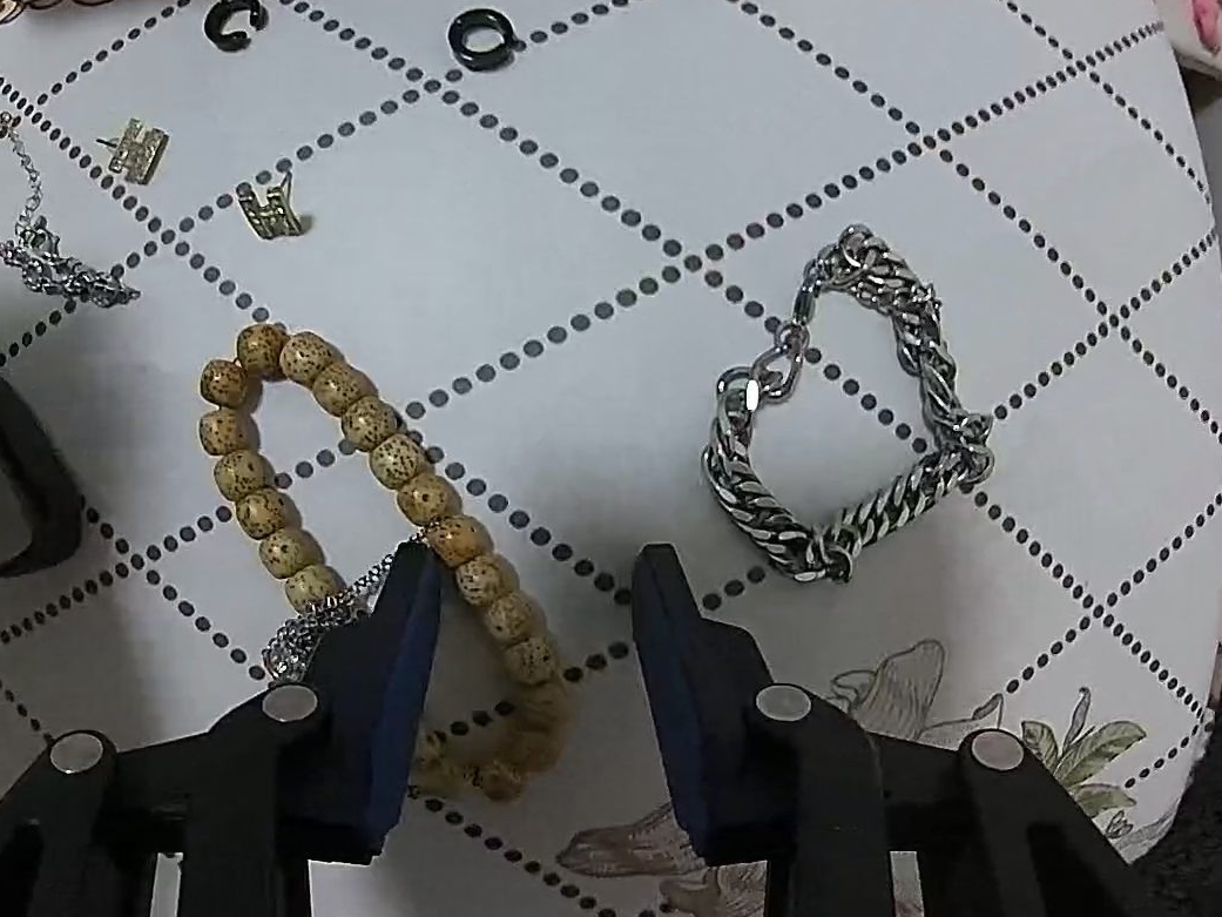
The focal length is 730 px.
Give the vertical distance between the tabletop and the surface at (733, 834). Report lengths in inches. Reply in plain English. It's 2.5 inches up.
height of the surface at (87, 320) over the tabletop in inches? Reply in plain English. It's 0.0 inches up.
